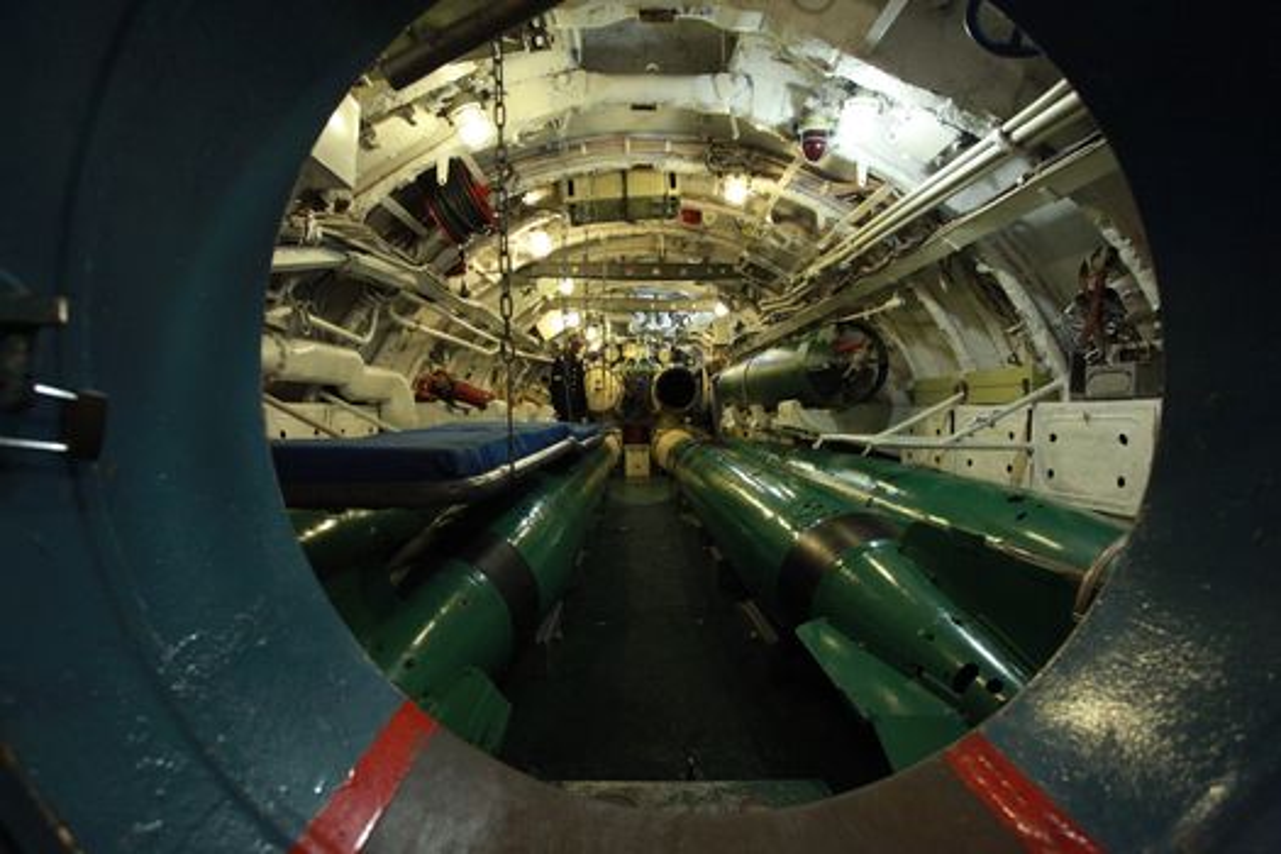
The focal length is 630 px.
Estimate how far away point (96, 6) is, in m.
0.904
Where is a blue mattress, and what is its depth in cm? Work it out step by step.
Position in the image: (416, 452)
Opposite edges: (276, 467), (599, 433)
Size in pixels = √((599 − 276)² + (467 − 433)²) = 325 px
Physical size ≈ 98.5 cm
Distance from the camera = focal length × physical size / size in pixels = 630 × 98.5 / 325 = 190.9 cm
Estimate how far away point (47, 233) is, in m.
0.913
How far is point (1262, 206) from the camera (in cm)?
110.9
